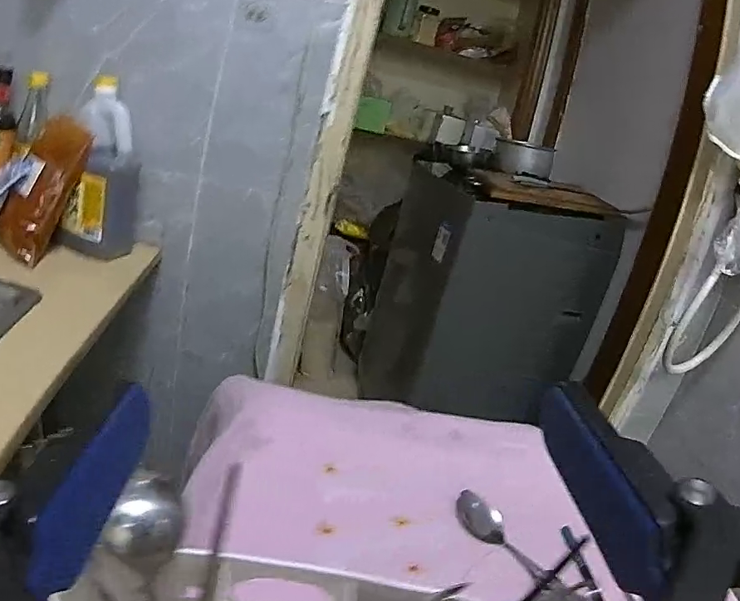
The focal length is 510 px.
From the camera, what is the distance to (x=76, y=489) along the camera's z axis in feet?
0.248

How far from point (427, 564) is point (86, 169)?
61.1cm

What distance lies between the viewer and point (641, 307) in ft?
3.134

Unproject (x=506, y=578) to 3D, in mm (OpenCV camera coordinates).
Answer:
(109, 224, 356)

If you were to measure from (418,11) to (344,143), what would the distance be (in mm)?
1385

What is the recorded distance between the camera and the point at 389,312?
5.322 feet

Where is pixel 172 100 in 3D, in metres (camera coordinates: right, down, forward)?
(-0.285, -0.284, 0.658)

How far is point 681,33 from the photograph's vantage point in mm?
1045

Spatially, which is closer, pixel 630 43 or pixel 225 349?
pixel 225 349

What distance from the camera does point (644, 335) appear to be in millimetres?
943

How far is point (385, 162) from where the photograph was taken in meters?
2.027

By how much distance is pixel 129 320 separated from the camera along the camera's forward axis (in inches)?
31.14

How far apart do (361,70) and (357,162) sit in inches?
52.89

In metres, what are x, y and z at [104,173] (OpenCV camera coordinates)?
(-0.352, -0.161, 0.596)

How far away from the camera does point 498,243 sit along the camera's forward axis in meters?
1.183

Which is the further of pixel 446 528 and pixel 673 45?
pixel 673 45

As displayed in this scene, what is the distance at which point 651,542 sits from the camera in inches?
2.68

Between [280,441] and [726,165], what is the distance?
905 millimetres

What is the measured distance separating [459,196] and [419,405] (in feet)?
1.835

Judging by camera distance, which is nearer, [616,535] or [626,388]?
[616,535]

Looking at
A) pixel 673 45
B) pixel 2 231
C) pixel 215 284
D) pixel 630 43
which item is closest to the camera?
pixel 2 231

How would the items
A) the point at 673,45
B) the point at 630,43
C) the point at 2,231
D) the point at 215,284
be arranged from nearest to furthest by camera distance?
the point at 2,231 < the point at 215,284 < the point at 673,45 < the point at 630,43

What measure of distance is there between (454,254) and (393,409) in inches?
28.50
